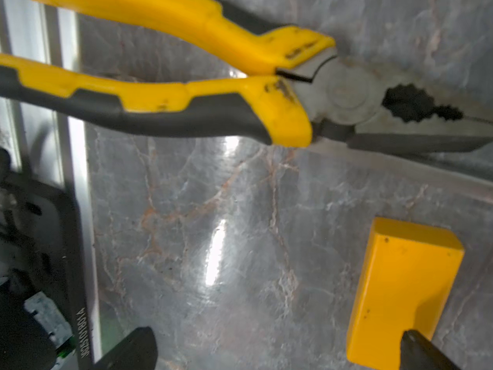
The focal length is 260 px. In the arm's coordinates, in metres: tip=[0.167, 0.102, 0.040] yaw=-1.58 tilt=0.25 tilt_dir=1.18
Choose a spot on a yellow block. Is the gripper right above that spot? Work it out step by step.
Yellow block: pixel (415, 254)
Spot straight below the gripper: (290, 279)
Offset right in the image: about 0.047 m
Offset up in the image: about 0.029 m
Image right, in the arm's axes = (cos(yaw), sin(yaw)) = (cos(-1.58), sin(-1.58)) = (-0.009, -1.000)
Image up, in the arm's axes = (-sin(yaw), cos(yaw)) = (1.000, -0.009)
Move = offset right * image right + offset up * image up = 0.047 * (-0.009, -1.000) + 0.029 * (1.000, -0.009) = (0.029, -0.047) m
Goal = tip + move = (0.167, 0.102) + (0.029, -0.047) = (0.196, 0.055) m
Length of the move = sqrt(0.029^2 + (-0.047)^2) = 0.055 m
Lined up (within 0.02 m)? 0.055 >= 0.02, so no
